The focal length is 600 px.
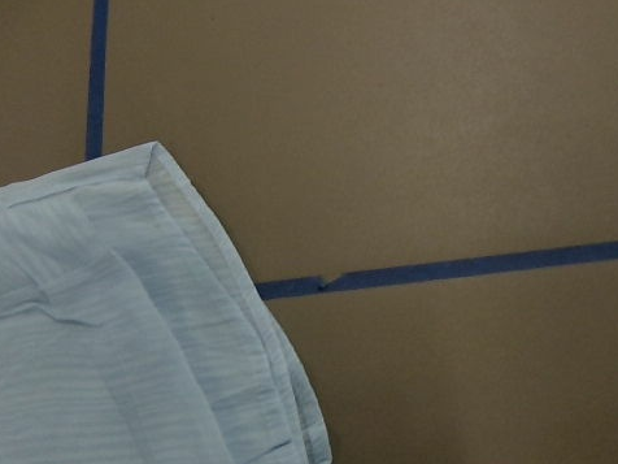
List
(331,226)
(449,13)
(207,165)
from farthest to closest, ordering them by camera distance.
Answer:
(449,13)
(207,165)
(331,226)

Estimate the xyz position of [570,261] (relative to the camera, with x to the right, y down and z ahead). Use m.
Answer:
(0.138, 0.016, 0.308)

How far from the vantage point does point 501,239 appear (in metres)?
0.317

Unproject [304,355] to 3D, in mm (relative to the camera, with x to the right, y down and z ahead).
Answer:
(-2, 62, 303)

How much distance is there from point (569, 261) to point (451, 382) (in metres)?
0.091

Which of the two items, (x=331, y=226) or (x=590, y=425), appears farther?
(x=331, y=226)

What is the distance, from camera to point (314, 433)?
28.6cm

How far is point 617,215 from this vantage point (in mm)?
315

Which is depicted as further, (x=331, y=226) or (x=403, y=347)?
(x=331, y=226)

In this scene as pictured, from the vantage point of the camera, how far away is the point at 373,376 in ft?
0.972

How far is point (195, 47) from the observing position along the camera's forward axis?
38.9cm

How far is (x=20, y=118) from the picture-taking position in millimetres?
381

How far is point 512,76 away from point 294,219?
158mm

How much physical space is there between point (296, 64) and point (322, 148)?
0.206 feet

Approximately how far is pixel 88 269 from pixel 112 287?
18mm

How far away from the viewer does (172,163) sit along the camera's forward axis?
356 millimetres

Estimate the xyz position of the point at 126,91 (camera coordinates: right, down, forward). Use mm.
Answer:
(-112, -87, 381)

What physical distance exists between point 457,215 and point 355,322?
83 mm

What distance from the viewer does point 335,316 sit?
1.017ft

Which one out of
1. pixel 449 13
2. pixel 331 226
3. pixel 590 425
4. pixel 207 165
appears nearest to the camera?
pixel 590 425

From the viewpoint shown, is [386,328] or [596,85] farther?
[596,85]

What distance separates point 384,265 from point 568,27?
0.634ft

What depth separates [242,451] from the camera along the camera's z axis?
0.284 m
